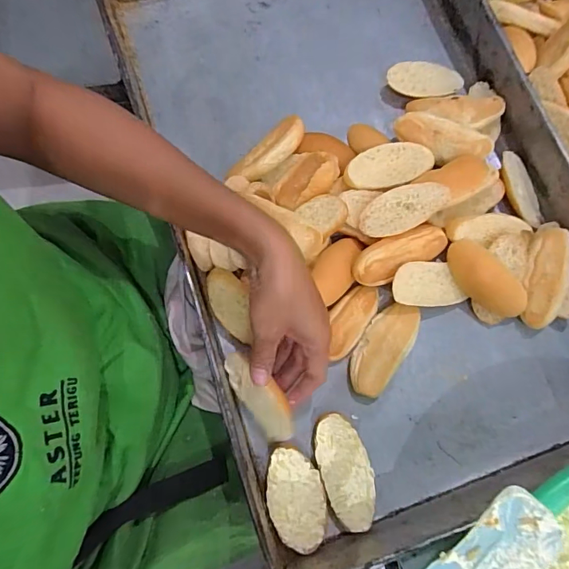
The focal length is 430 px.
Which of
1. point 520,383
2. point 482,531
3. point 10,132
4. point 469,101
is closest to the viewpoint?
point 482,531

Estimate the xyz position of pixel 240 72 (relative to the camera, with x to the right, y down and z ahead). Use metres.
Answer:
(-0.047, -0.235, 0.488)

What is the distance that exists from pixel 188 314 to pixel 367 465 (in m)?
0.210

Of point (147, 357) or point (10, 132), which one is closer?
point (10, 132)

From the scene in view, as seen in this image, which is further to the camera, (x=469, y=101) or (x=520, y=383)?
(x=469, y=101)

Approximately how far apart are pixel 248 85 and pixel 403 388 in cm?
35.9

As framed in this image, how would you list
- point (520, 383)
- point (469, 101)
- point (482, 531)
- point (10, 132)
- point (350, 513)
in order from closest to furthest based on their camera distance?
point (482, 531) → point (10, 132) → point (350, 513) → point (520, 383) → point (469, 101)

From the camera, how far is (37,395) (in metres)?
0.223

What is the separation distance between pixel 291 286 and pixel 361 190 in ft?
0.511

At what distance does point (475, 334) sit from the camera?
0.407 metres

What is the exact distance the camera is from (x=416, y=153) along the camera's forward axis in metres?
0.421

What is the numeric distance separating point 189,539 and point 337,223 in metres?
0.310

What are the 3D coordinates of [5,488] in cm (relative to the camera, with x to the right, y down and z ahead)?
(-12.0, 8.9, 19.9)

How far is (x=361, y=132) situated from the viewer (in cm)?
45.8

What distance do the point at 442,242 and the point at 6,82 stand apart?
35.5 centimetres

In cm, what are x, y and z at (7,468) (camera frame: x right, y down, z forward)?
(-12.1, 8.2, 20.3)

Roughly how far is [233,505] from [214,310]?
17.5cm

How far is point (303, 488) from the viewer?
14.32 inches

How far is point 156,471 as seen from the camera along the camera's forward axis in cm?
38.6

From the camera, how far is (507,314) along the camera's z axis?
394 mm

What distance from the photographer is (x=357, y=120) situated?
0.468 m

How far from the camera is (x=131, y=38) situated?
1.642 ft

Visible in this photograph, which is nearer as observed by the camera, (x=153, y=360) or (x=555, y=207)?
(x=153, y=360)
